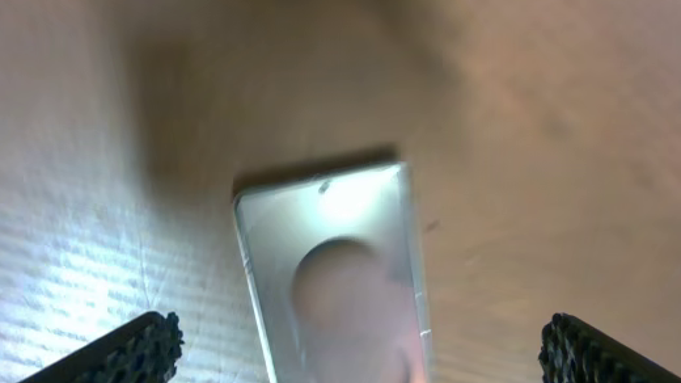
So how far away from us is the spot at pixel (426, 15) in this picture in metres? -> 0.20 m
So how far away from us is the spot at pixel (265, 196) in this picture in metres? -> 0.18 m
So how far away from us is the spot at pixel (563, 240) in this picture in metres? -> 0.25 m
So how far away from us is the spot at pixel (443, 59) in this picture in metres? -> 0.20 m
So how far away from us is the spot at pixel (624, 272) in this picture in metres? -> 0.27 m
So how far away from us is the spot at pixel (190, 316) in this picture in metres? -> 0.18 m
